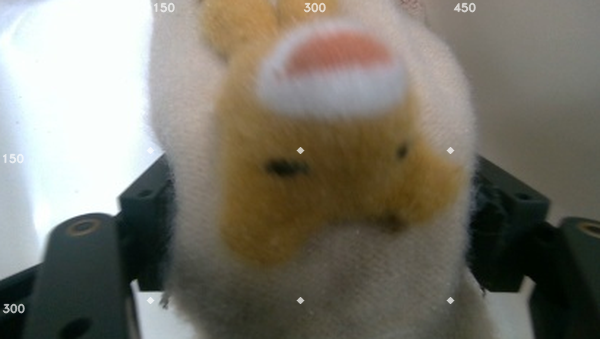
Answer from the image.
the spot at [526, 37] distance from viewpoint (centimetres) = 13.3
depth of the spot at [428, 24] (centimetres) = 13.5
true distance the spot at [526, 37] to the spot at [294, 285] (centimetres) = 14.1
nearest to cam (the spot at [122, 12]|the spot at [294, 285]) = spot at [294, 285]
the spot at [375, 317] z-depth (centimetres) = 7.2
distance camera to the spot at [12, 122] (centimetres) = 13.4
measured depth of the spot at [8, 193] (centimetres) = 12.8
